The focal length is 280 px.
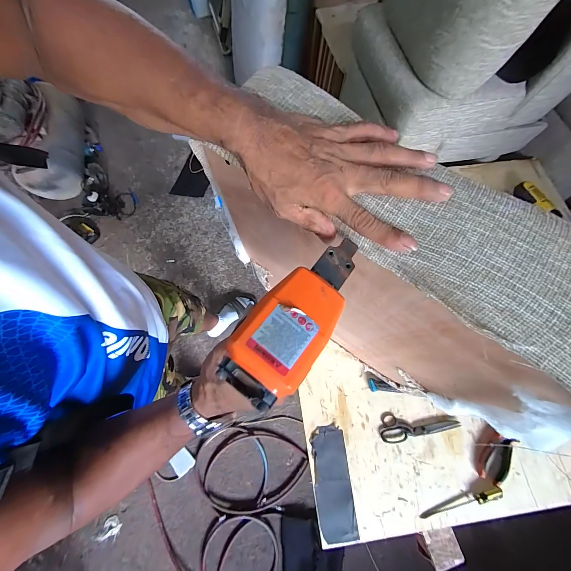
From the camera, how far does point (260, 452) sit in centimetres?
107.9

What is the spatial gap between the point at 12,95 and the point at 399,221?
1728mm

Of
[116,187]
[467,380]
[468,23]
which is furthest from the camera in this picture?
[116,187]

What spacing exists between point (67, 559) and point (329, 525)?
972 mm

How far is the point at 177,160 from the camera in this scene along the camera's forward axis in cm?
162.2

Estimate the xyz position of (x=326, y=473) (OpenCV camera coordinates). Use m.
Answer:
(0.094, 0.433, 0.645)

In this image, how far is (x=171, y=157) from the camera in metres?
1.622

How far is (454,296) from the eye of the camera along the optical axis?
23.6 cm

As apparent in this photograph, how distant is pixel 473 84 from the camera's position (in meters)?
0.684

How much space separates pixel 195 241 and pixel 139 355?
3.637ft

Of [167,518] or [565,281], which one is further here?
[167,518]

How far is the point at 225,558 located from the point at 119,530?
14.76 inches

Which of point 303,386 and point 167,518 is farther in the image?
point 167,518

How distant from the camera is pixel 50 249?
0.253 meters

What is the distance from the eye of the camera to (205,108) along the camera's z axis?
0.749 ft

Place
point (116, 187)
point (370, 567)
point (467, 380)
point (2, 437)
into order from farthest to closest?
1. point (116, 187)
2. point (370, 567)
3. point (467, 380)
4. point (2, 437)

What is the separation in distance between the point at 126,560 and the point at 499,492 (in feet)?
3.741

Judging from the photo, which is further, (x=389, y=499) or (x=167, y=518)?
(x=167, y=518)

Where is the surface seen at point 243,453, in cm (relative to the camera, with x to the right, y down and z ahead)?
(-16.0, 64.4, 107.7)

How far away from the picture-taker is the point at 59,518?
0.271 metres

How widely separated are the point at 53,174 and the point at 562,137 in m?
1.974

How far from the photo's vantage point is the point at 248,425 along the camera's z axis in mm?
1118

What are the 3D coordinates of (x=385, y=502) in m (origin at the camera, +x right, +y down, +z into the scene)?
(0.225, 0.487, 0.628)
